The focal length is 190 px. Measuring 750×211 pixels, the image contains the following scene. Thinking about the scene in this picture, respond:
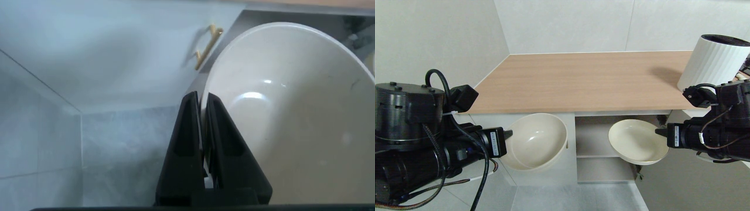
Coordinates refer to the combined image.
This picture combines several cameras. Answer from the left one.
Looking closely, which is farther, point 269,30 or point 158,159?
point 158,159

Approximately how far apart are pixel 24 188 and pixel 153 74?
39.9cm

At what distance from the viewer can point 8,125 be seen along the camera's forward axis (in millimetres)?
390

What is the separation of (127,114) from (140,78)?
1.552 feet

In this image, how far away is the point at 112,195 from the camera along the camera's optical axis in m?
0.827

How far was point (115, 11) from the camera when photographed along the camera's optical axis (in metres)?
0.243

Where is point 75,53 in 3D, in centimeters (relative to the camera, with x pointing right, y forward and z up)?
(-18.6, 31.7, 9.1)

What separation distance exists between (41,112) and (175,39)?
44.2 centimetres

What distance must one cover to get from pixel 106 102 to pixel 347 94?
0.644 m

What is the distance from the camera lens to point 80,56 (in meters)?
0.330

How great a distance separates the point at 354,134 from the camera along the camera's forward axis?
0.139 m

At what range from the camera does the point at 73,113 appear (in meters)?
0.731

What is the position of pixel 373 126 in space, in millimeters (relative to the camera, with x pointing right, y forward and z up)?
(129, 131, -13)

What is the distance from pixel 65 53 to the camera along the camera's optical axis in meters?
0.312

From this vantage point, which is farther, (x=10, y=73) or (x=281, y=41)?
(x=10, y=73)

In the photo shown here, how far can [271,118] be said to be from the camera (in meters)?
0.172

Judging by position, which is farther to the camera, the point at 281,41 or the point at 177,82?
the point at 177,82

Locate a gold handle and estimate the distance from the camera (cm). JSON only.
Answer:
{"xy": [207, 49], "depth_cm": 35.5}
